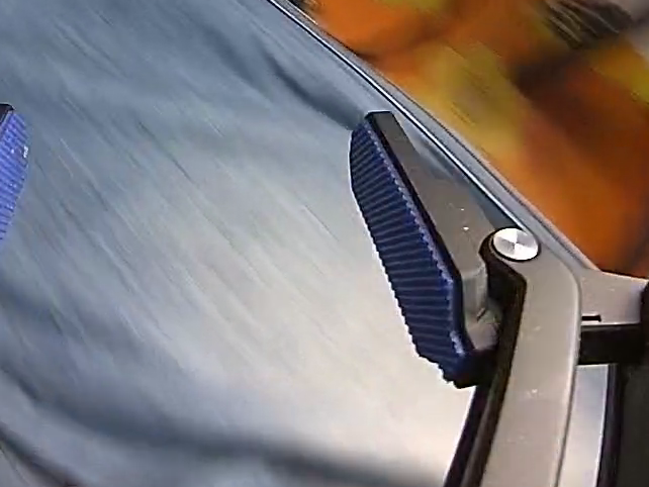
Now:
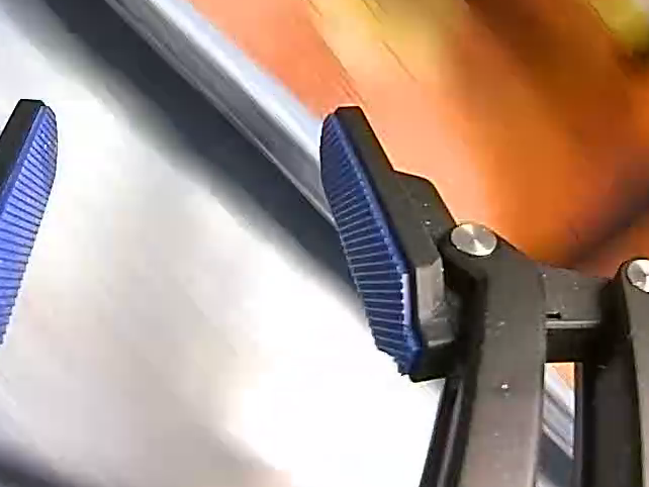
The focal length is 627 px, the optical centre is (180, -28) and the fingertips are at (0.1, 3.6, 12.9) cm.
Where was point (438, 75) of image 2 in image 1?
[517, 159]
